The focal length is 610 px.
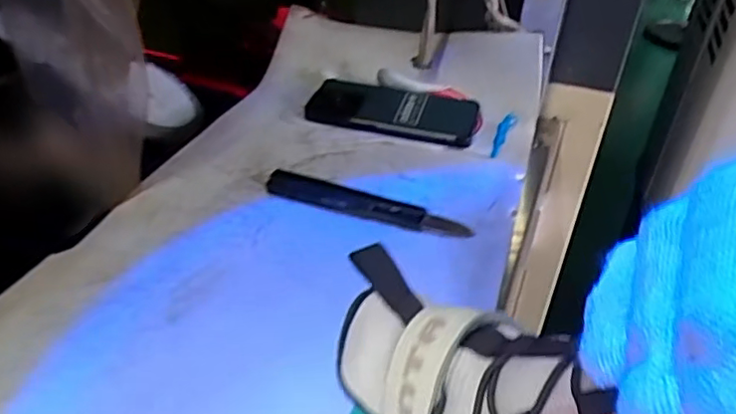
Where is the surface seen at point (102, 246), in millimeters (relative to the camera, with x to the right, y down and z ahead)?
(-187, 28, 428)

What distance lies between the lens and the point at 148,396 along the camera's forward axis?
0.333 metres

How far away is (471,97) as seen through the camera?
62.8 centimetres

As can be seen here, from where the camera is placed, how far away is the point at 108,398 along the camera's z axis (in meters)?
0.331

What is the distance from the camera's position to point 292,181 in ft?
1.632

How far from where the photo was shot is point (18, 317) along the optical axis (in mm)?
369

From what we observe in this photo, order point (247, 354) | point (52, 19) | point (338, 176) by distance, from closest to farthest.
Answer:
point (247, 354)
point (52, 19)
point (338, 176)

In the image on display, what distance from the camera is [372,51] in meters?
0.671

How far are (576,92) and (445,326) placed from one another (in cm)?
51.0

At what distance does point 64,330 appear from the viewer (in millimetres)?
364

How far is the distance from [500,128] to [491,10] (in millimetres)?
114

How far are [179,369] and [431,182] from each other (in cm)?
26.9

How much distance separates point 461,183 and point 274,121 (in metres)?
0.198

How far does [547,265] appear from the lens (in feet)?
2.438

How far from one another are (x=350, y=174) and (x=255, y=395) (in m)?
0.245

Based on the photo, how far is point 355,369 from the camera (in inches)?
8.83

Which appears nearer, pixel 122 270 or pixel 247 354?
pixel 247 354

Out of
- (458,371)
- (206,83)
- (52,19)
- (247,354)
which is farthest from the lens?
(206,83)

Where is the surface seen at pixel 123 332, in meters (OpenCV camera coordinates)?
(-0.148, 0.076, 0.367)

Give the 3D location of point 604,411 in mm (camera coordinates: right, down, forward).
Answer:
(62, 53, 158)

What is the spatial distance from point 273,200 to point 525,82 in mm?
297

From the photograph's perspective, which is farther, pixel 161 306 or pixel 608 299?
pixel 161 306

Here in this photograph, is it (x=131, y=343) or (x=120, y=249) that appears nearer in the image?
(x=131, y=343)
